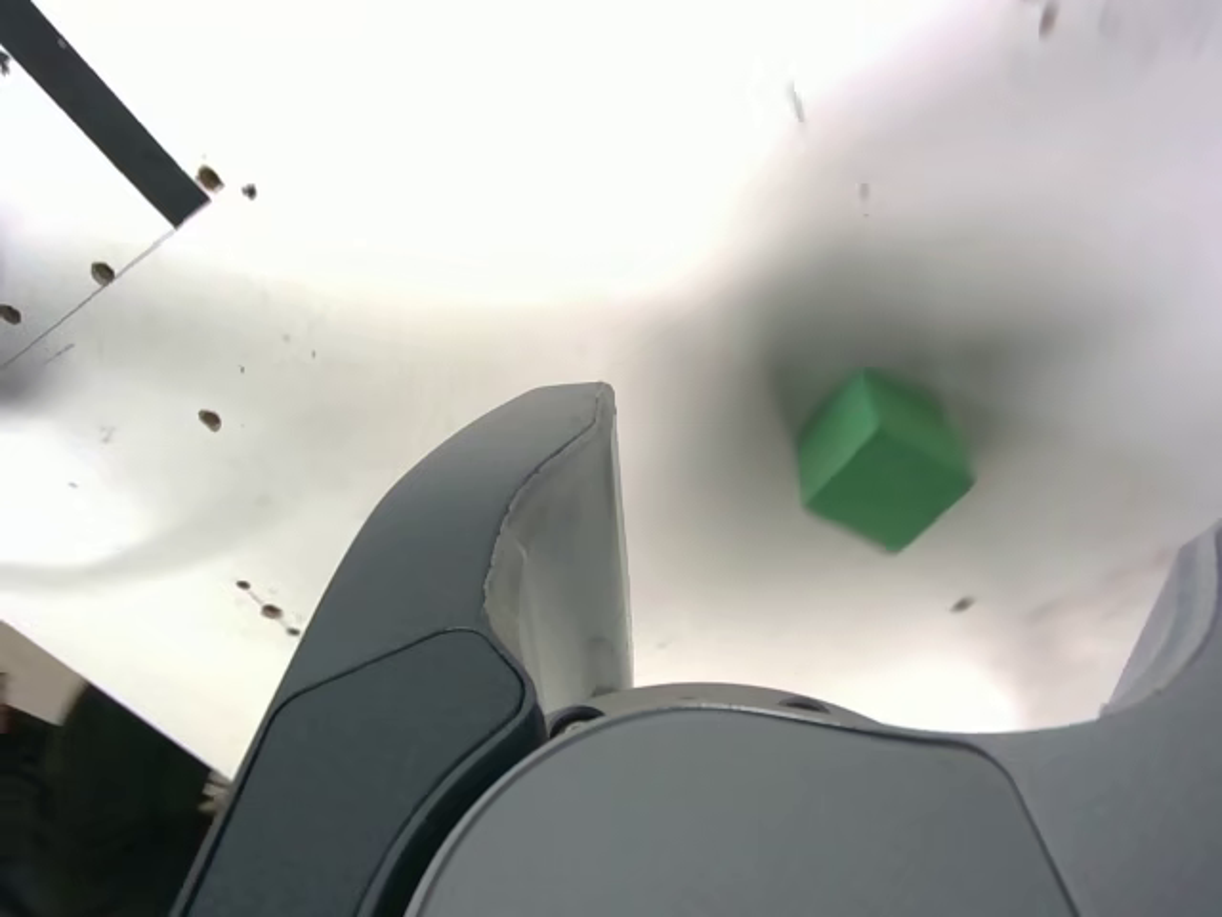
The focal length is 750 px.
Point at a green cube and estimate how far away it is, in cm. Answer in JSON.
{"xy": [884, 467], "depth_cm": 23.9}
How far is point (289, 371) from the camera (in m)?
0.292
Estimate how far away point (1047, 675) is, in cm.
34.2
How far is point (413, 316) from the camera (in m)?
0.271
